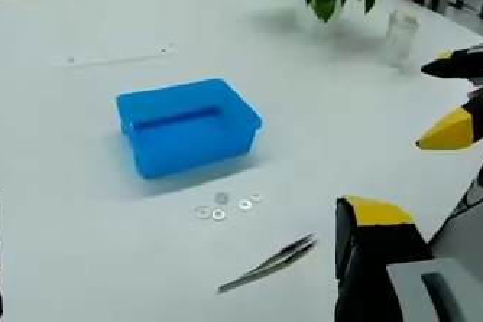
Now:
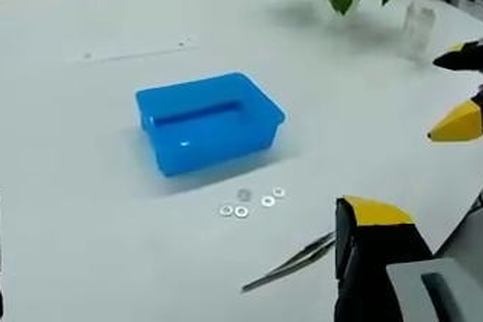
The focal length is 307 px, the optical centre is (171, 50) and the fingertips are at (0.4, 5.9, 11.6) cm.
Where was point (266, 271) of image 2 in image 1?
[241, 273]
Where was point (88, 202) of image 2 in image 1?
[70, 204]
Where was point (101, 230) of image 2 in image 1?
[82, 231]
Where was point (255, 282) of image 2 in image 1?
[231, 283]
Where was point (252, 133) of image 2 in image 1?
[230, 138]
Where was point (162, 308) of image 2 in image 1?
[141, 307]
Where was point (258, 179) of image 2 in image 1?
[235, 183]
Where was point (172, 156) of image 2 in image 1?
[151, 160]
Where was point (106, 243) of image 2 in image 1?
[86, 243]
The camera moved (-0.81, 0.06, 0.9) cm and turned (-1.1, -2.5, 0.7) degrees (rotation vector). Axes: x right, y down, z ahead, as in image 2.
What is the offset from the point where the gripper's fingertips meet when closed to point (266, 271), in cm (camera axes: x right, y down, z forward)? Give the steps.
Same point in image 1: (241, 273)
Lens distortion: too large to triangulate
Estimated depth: about 22.5 cm
Right of the camera: about 9.0 cm
Down from the camera: about 20.9 cm
Offset = (right, down, depth) - fingertips = (9.0, 20.9, 22.5) - (0.4, 5.9, 11.6) = (8.6, 15.0, 10.9) cm
Between the fingers? no
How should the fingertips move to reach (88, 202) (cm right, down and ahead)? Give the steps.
Same point in image 1: (70, 204)
Lens distortion: too large to triangulate
Estimated depth: about 30.1 cm
Right of the camera: about -9.1 cm
Down from the camera: about 16.8 cm
Offset = (right, down, depth) - fingertips = (-9.1, 16.8, 30.1) - (0.4, 5.9, 11.6) = (-9.5, 10.9, 18.5) cm
Between the fingers? no
